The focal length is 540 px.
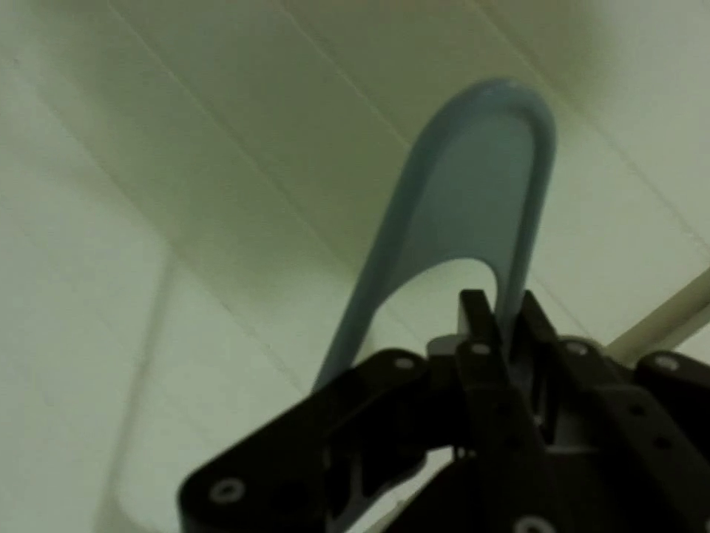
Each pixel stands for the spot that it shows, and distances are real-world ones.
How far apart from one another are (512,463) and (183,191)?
0.352 m

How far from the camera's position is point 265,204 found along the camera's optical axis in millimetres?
375

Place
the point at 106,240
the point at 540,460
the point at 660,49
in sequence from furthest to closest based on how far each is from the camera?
the point at 106,240
the point at 660,49
the point at 540,460

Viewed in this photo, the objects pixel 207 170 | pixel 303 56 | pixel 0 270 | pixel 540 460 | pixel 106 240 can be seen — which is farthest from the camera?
pixel 0 270

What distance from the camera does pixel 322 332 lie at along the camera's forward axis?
14.83 inches

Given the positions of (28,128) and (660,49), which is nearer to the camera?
(660,49)

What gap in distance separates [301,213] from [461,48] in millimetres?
146

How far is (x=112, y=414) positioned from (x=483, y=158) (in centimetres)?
38.7

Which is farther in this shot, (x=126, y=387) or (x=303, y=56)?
(x=126, y=387)

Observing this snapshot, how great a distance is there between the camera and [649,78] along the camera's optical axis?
0.298 meters

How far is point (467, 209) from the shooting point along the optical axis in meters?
0.154

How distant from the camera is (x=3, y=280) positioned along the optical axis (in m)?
0.442

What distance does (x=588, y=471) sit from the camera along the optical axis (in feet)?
0.288

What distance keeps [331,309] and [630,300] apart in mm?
190

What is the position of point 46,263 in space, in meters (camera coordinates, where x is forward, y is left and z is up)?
(0.429, 0.232, 0.002)

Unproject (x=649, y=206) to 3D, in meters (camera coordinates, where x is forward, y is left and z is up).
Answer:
(0.306, -0.172, 0.035)

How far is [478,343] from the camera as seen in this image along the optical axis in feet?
0.417

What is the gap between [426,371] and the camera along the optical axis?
11.8 centimetres

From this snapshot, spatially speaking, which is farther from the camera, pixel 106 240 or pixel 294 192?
pixel 106 240

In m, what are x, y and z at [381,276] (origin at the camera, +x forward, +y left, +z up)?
(0.150, -0.008, -0.003)

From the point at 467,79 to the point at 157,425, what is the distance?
1.090 ft

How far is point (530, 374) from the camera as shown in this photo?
13.7cm
